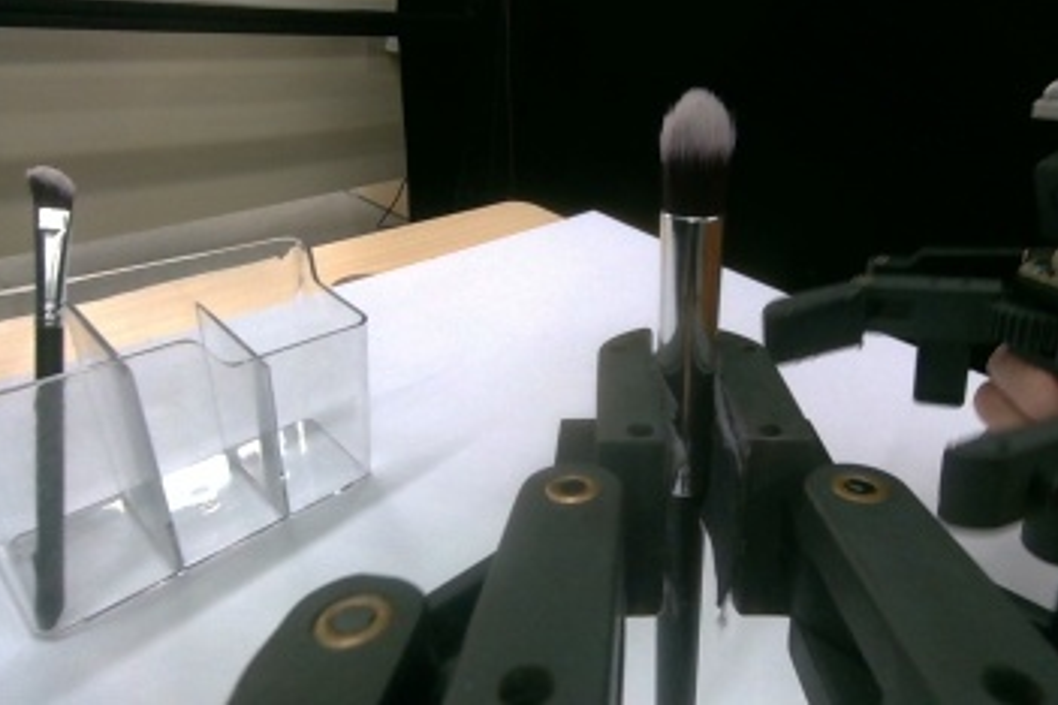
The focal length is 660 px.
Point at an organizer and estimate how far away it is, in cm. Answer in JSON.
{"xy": [203, 420], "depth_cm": 22.5}
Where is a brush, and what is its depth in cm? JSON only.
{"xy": [49, 182], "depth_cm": 21.7}
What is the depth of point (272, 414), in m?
0.247
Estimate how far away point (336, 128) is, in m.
1.627
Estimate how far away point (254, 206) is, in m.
1.545
